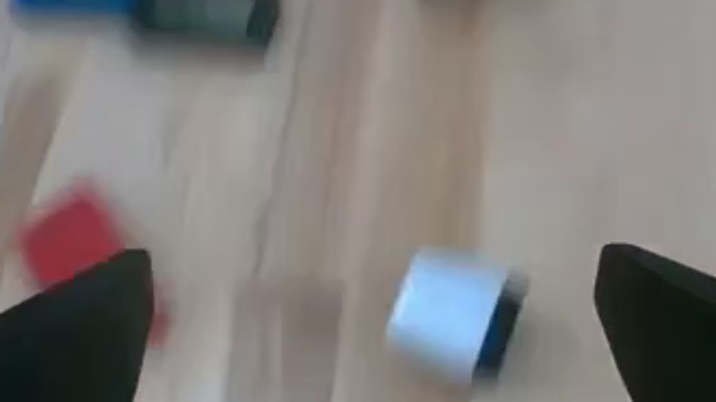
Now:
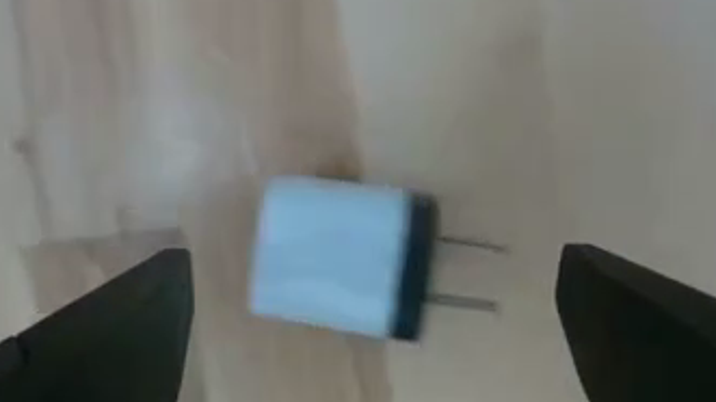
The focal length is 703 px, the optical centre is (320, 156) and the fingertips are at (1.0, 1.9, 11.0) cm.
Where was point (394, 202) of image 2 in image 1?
[497, 278]
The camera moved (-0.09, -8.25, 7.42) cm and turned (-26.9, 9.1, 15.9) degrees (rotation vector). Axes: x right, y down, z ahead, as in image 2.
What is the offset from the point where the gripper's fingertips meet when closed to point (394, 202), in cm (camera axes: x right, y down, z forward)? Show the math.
Same point in image 1: (497, 278)
Lens distortion: small
With the camera's turn undone = (497, 278) rotated by (26.9, -9.1, -15.9) degrees = (366, -94)
Disparity in y = -94 − 202 = -296 px
Pixels from centre = -94 − 156 = -250 px
Depth = (focal length × move down − pixels from centre × move ahead) / disparity = (703 × (-8.25) − (-250) × 7.42) / (-296) = (-5799.75 − (-1855)) / (-296) = -3944.75 / (-296) = 13.3 cm
Right of the camera = (x − centre x) × depth / focal length = (394 − 320) × 13.3 / 703 = 1.4 cm
Down from the camera = (y − centre y) × depth / focal length = (202 − 156) × 13.3 / 703 = 0.9 cm
From the fingertips = (right, down, depth) − fingertips = (1.4, 0.9, 13.3) − (1.0, 1.9, 11.0) = (0.4, -1.0, 2.3) cm
Would closing now pinch that exact spot? no
